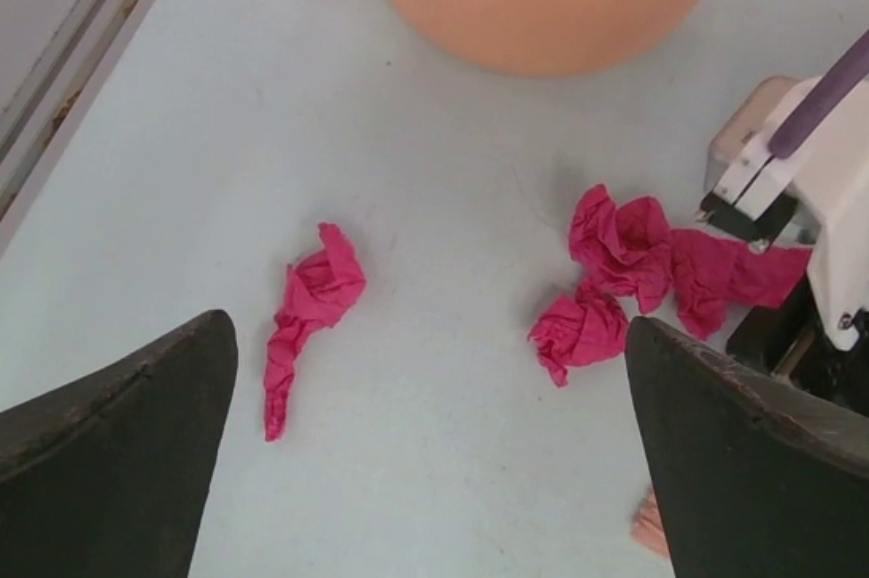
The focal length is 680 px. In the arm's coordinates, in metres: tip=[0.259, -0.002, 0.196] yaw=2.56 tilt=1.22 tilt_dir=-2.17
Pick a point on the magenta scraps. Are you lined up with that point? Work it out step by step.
Magenta scraps: pixel (315, 302)
Where the gripper would land if it went straight down: (417, 422)
Offset right in the image ~ -0.049 m
Offset up in the image ~ 0.054 m
Image right, in the arm's axes = (cos(yaw), sin(yaw)) = (cos(2.56), sin(2.56)) = (-0.836, 0.549)
Image up, in the arm's axes = (-sin(yaw), cos(yaw)) = (-0.549, -0.836)
Move = offset right * image right + offset up * image up = -0.049 * (-0.836, 0.549) + 0.054 * (-0.549, -0.836) = (0.011, -0.072) m
Goal = tip + move = (0.259, -0.002) + (0.011, -0.072) = (0.270, -0.074) m
Distance to move = sqrt(0.011**2 + (-0.072)**2) = 0.073 m
Lined up (within 0.02 m)? 0.073 >= 0.02, so no
